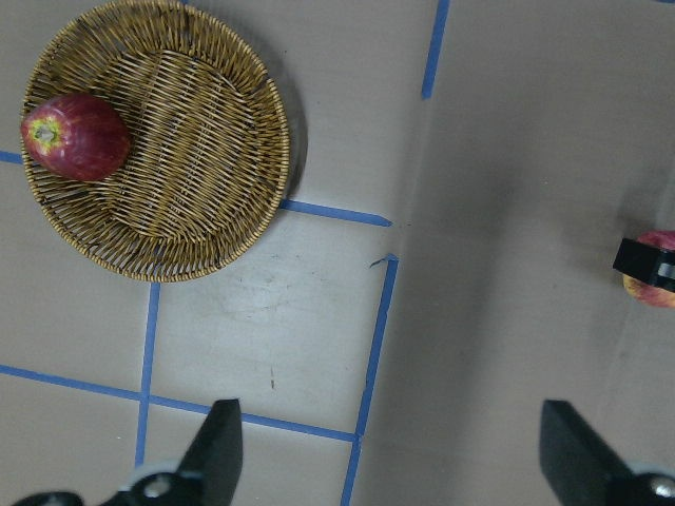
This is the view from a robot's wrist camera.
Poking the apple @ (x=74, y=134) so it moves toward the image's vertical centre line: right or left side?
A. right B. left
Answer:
B
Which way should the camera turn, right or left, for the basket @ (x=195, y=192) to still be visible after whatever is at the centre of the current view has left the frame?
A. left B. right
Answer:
A
